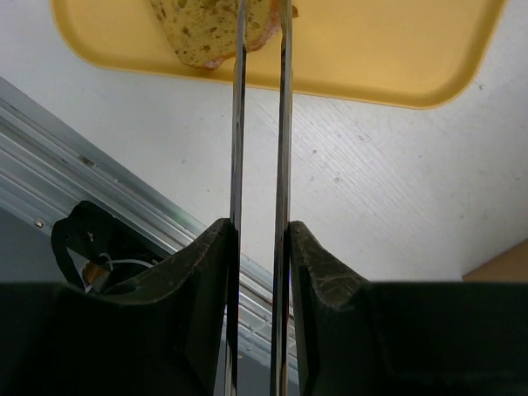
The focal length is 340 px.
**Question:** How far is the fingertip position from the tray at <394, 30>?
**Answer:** 18.4 centimeters in a straight line.

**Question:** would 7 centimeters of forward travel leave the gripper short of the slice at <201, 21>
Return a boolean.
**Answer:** True

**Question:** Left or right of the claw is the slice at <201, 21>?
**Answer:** From what I can see, left.

